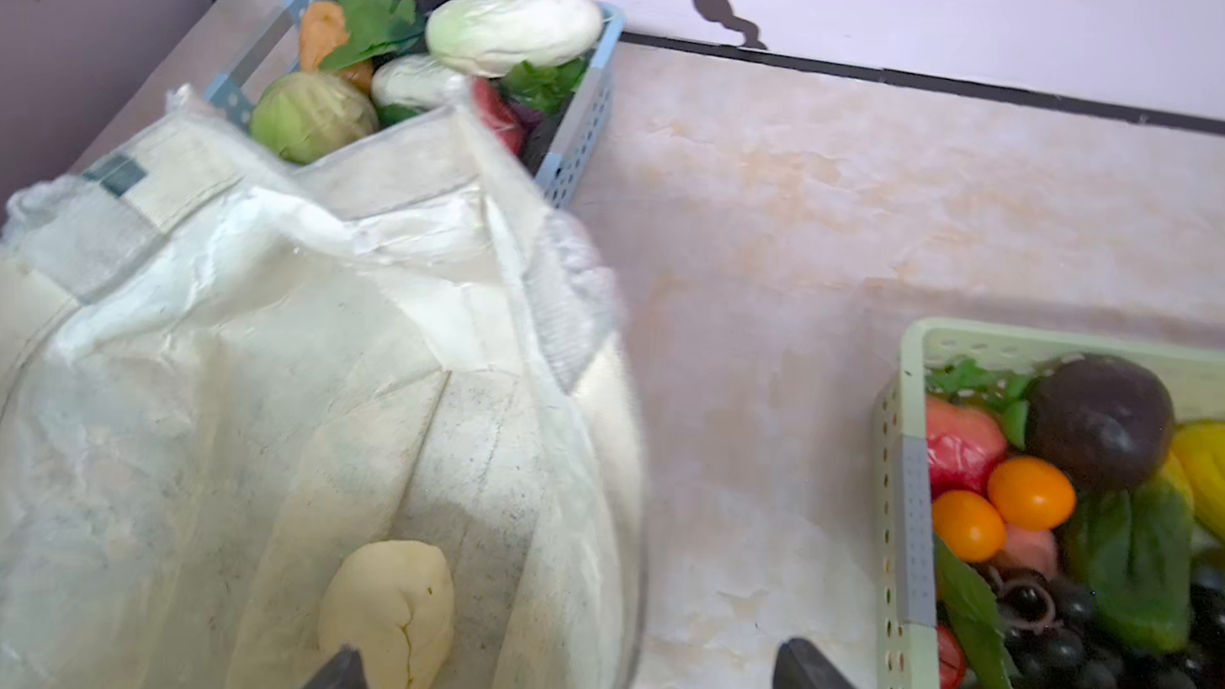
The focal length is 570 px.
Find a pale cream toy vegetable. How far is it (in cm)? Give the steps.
Location: (389, 595)
Edges: (320, 641), (451, 641)
Apparent span = 451 - 320 = 131 px
Real span ≈ 6.5 cm
Distance from the camera = focal length * real span / apparent span = 570 * 6.5 / 131 = 28.3 cm
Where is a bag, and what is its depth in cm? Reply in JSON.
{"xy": [249, 363], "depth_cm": 28.5}
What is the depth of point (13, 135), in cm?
55.6
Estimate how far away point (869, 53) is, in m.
0.512
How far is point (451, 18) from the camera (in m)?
0.408
